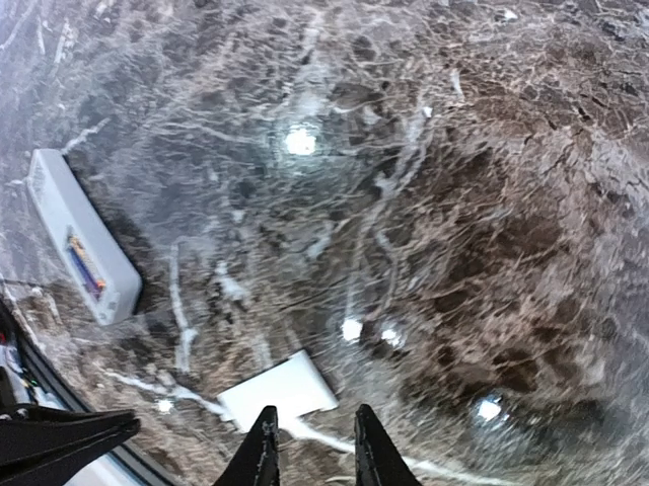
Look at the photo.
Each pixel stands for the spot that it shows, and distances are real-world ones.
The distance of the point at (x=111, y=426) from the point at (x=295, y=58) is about 0.170 meters.
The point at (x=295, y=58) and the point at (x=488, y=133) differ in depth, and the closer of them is the point at (x=488, y=133).
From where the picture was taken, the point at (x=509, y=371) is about 0.098 meters away.
